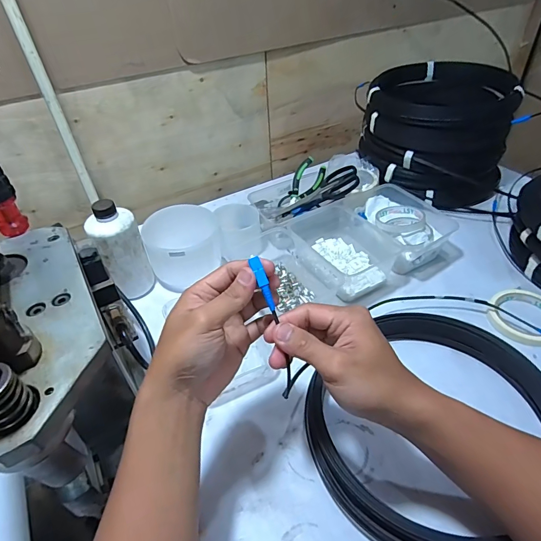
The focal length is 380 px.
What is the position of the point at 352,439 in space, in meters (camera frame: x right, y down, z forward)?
(0.094, 0.193, 0.428)

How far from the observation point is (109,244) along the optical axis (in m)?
0.540

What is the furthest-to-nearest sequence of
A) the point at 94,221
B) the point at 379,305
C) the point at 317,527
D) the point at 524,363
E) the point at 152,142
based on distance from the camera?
the point at 152,142
the point at 379,305
the point at 94,221
the point at 524,363
the point at 317,527

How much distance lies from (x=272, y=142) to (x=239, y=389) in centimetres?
70.3

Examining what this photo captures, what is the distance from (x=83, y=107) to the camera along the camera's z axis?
2.361ft

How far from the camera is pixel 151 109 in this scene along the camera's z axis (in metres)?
0.781

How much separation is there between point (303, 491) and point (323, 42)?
0.925m

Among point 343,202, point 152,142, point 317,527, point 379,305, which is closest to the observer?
point 317,527

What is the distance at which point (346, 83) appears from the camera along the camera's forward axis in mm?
986

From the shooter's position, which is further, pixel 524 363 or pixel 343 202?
pixel 343 202

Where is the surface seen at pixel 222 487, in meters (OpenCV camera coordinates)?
(-0.052, 0.232, 0.400)

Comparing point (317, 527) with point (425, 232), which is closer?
point (317, 527)

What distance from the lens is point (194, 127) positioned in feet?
2.813

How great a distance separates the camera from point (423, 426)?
29.4 centimetres

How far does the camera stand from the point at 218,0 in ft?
2.400

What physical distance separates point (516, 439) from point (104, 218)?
1.788 feet

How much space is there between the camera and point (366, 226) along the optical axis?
64.8cm

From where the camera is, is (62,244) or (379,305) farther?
(379,305)

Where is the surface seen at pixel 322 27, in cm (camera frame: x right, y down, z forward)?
(12.1, -56.2, 86.7)

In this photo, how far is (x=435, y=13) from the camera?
88.0 centimetres

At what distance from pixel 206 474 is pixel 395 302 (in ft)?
1.199

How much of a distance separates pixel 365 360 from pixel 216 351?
0.116 meters

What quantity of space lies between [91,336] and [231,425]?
0.768 ft
